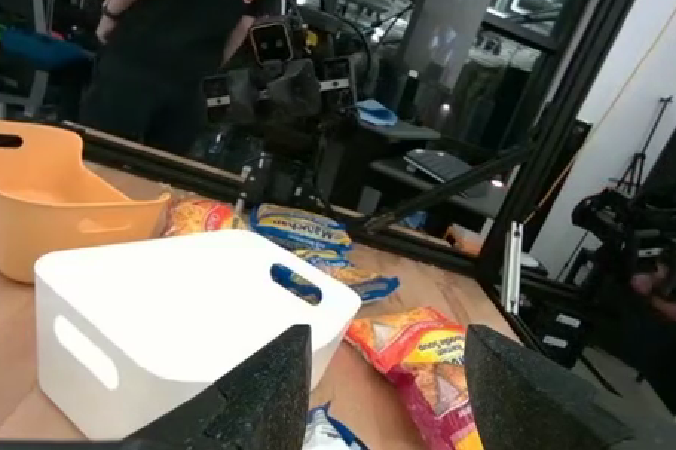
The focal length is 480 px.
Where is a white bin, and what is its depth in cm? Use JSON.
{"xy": [144, 364], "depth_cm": 23.1}
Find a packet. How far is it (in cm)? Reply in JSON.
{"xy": [412, 342], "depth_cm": 42.3}
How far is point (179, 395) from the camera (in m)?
0.23
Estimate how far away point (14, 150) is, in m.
0.50
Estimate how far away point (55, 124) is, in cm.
73.5
